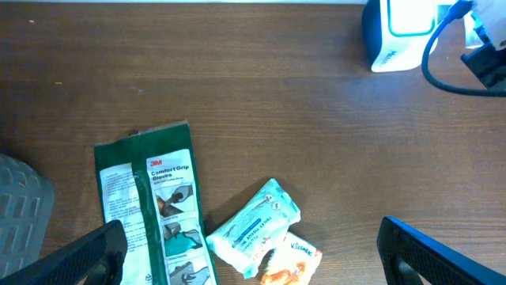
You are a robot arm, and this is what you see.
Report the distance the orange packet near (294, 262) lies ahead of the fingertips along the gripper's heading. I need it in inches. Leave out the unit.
6.1

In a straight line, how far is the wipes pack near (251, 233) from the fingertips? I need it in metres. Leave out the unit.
0.237

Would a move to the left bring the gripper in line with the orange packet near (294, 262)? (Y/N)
N

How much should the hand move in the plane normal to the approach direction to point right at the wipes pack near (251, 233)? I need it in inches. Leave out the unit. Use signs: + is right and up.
[-0.1, -6.7]

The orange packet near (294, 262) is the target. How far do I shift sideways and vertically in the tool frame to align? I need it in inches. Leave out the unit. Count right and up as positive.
[2.0, -8.1]

